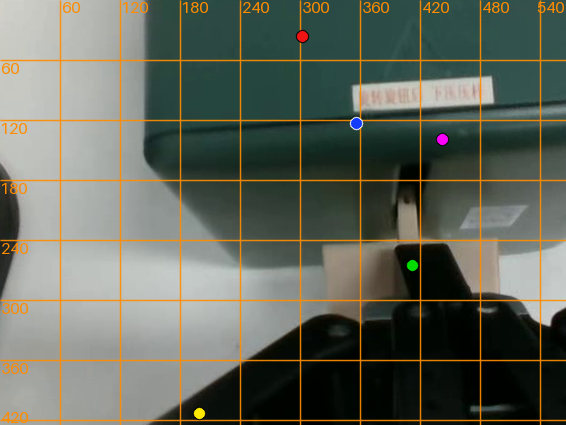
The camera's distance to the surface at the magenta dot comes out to 16.0 cm.
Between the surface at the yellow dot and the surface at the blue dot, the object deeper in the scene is the surface at the blue dot.
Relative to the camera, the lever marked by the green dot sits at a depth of 18.0 cm.
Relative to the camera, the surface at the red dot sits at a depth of 16.5 cm.
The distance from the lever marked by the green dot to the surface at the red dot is 6.0 cm.
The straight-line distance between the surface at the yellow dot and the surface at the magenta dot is 7.8 cm.
